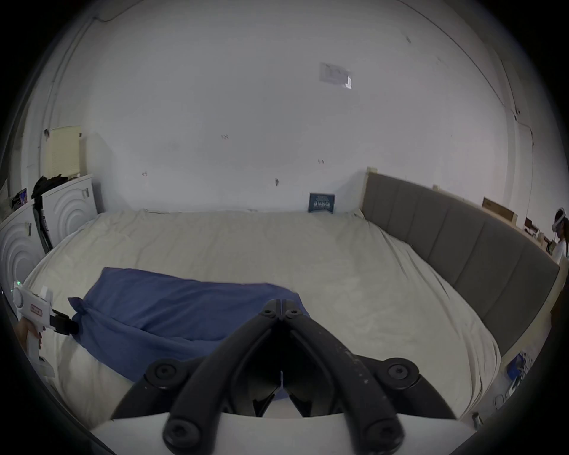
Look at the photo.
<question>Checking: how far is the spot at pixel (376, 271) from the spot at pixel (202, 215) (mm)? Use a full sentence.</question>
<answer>distance from the spot at pixel (376, 271) to the spot at pixel (202, 215) is roughly 918 mm</answer>
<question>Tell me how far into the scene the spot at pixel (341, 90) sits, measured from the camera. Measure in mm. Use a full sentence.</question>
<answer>The camera is separated from the spot at pixel (341, 90) by 823 mm.</answer>
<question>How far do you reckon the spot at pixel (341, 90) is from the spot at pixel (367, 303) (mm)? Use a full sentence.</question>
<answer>The vector from the spot at pixel (341, 90) to the spot at pixel (367, 303) has a length of 1200 mm.</answer>
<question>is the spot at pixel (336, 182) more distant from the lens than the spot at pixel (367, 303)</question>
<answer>Yes.</answer>
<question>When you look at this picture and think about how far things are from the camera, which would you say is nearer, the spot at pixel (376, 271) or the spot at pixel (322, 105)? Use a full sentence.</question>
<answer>Of the spot at pixel (376, 271) and the spot at pixel (322, 105), nearest the camera position is the spot at pixel (376, 271).</answer>
